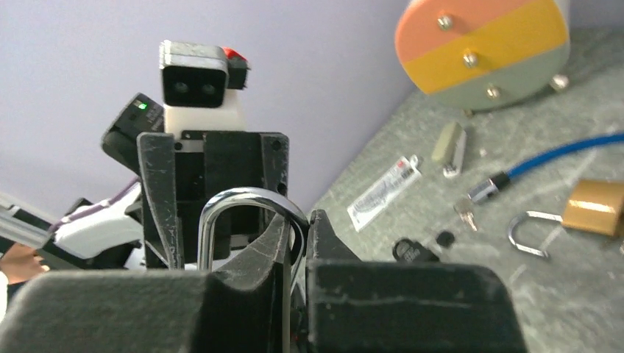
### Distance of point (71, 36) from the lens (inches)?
about 24.5 inches

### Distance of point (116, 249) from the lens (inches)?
about 19.5 inches

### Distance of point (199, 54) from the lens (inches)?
about 8.3 inches

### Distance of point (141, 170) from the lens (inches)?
about 7.9 inches

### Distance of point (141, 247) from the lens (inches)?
about 20.5 inches

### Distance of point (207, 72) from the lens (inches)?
about 8.3 inches

